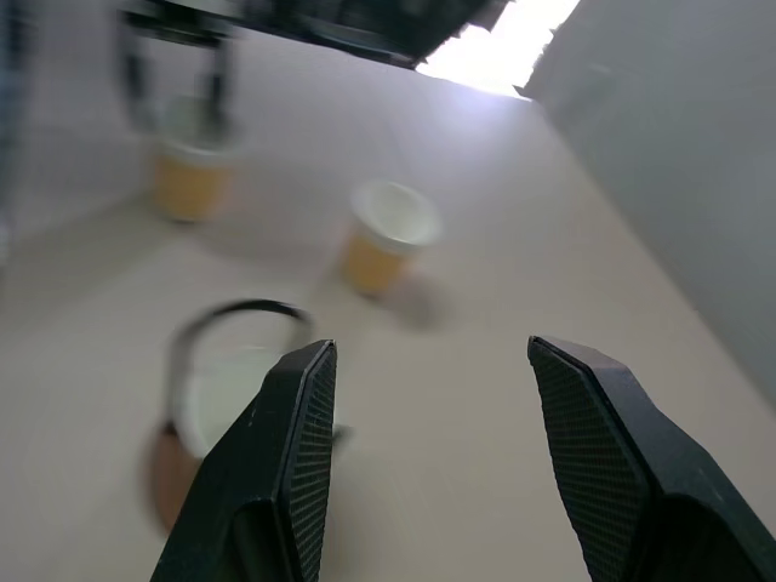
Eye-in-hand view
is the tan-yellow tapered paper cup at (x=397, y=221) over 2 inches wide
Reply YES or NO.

YES.

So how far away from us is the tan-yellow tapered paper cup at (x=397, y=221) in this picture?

Approximately 436 millimetres.

